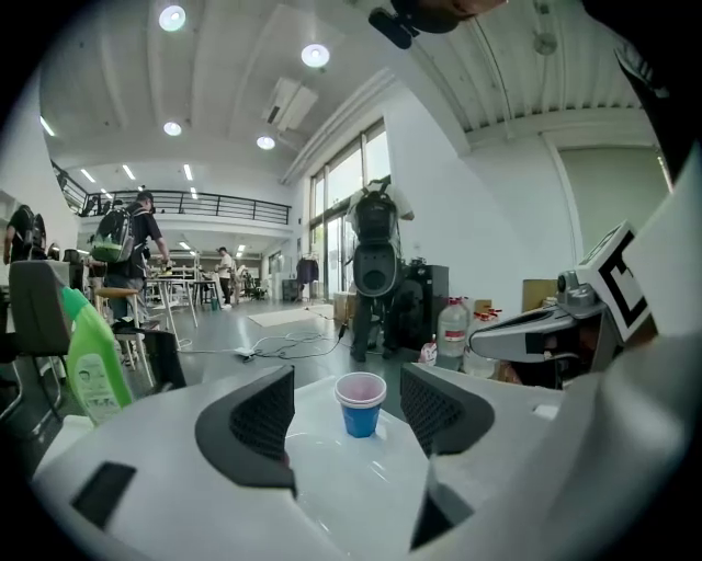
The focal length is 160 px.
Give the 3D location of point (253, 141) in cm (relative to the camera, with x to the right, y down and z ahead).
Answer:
(-337.8, -493.2, 436.4)

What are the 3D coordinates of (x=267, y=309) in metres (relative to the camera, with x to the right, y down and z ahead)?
(-1.986, 0.694, 3.742)

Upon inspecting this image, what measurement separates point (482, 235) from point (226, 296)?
533.9cm

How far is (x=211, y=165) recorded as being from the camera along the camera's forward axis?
3941 mm

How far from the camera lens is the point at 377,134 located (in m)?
3.068

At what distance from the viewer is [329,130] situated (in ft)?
11.430

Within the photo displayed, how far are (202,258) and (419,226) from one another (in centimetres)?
724.4

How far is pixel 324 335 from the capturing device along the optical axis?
2078 millimetres

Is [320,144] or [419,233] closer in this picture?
[419,233]

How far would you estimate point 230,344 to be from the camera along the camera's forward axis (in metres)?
1.590

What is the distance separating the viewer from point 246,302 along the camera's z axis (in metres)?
4.699

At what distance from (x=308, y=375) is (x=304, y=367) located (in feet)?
0.403

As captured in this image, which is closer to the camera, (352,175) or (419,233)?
(419,233)

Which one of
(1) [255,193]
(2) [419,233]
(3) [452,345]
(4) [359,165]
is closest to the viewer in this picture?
(3) [452,345]

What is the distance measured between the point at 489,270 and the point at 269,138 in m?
6.071

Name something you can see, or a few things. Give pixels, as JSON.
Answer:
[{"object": "cup", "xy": [360, 403]}]

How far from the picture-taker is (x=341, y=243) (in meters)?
4.198

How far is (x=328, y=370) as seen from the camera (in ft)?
4.126
